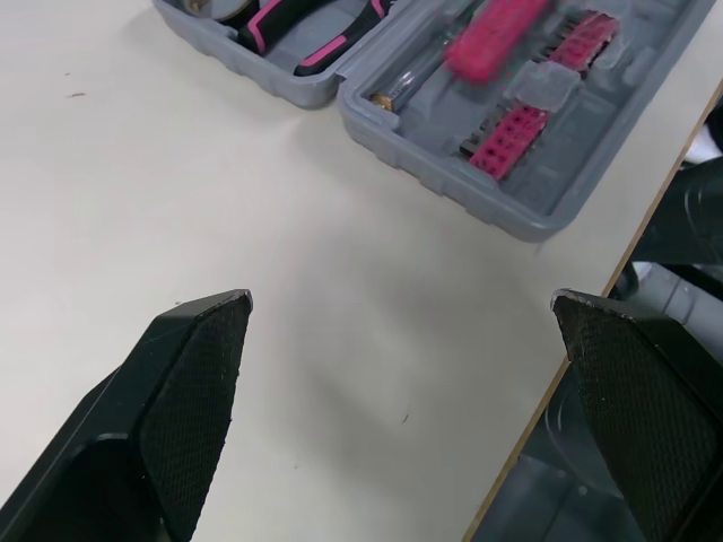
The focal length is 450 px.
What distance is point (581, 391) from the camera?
9.2cm

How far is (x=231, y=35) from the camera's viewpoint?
23.0 cm

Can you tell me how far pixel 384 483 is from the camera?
15.8cm

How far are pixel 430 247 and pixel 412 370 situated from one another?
54 mm

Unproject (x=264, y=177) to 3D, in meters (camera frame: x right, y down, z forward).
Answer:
(-0.046, -0.043, 0.209)

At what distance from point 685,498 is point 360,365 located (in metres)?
0.122

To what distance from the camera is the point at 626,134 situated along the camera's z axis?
0.199 meters

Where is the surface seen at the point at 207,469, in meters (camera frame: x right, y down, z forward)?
(-0.026, 0.034, 0.075)

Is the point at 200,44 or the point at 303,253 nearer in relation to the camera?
the point at 303,253

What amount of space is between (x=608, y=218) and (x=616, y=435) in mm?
149

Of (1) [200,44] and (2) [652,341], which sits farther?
(1) [200,44]

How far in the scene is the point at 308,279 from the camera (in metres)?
0.189

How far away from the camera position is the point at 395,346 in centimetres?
17.8

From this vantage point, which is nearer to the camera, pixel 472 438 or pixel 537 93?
pixel 472 438

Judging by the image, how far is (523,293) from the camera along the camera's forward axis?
187 mm

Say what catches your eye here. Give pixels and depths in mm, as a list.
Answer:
- case (532, 215): 178 mm

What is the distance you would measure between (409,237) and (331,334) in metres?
0.055

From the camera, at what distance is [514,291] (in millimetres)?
187
